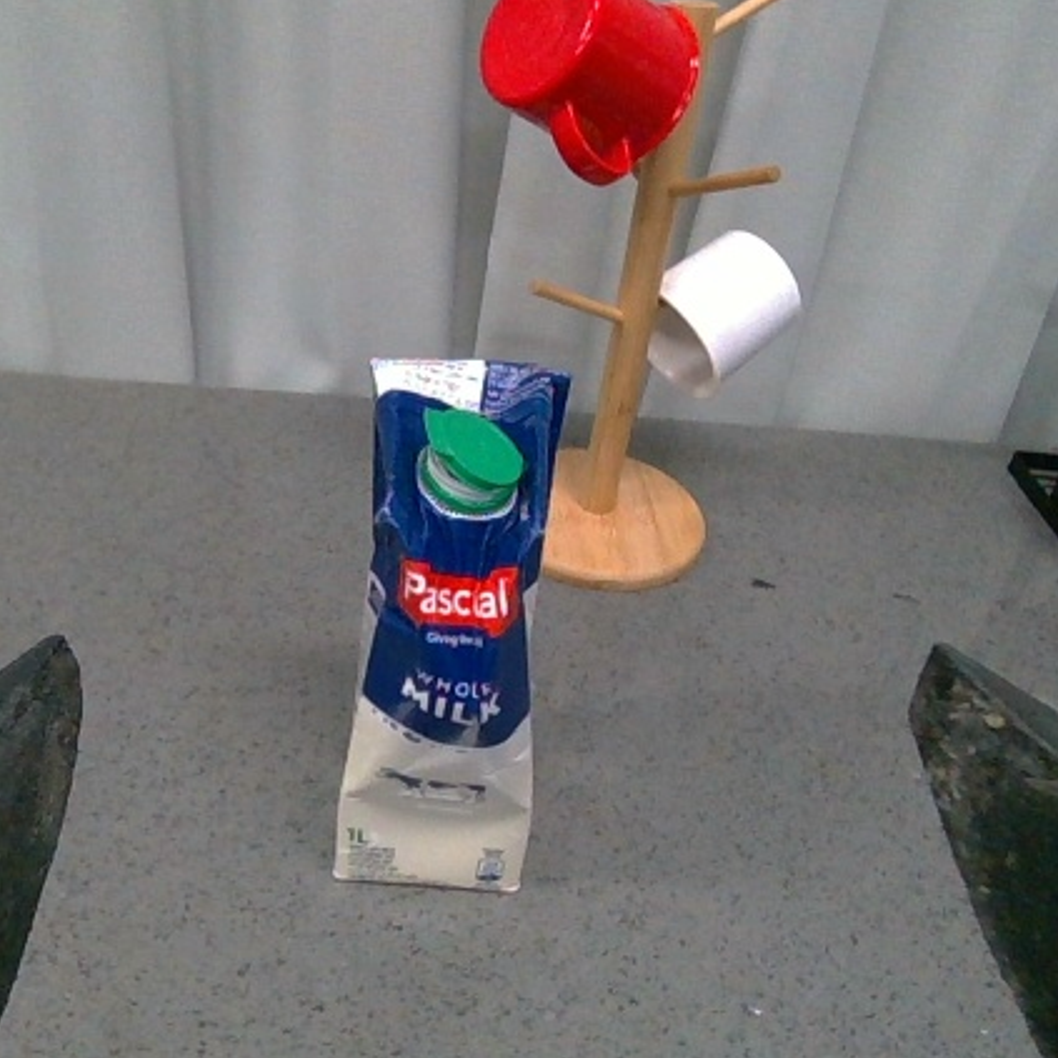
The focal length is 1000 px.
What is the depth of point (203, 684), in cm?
48.0
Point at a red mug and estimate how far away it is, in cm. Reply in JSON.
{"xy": [594, 58], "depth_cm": 39.8}
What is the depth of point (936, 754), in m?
0.10
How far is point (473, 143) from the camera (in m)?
0.63
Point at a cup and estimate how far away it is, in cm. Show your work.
Pixel: (729, 296)
Endpoints: (653, 365), (777, 253)
Apparent span = √((777 - 653)² + (365 - 253)²) = 167 px
True span ≈ 8.9 cm
Distance = focal length · true span / apparent span = 1000 · 8.9 / 167 = 53.3 cm
